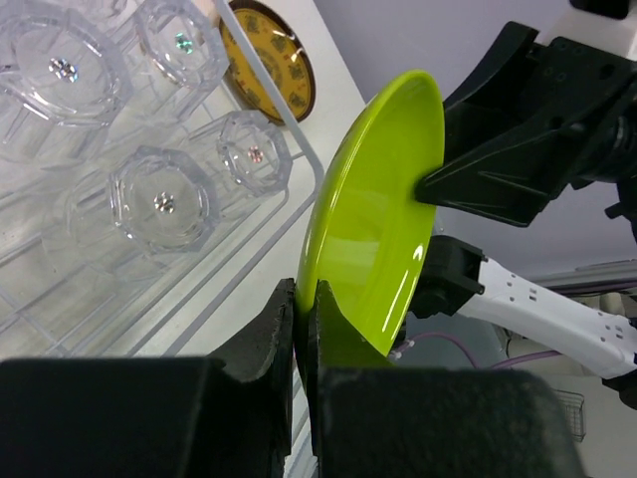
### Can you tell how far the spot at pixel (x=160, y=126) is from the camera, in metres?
About 0.336 m.

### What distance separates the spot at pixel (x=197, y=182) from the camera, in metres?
About 0.241 m.

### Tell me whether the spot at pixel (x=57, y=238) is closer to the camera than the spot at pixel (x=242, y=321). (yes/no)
Yes.

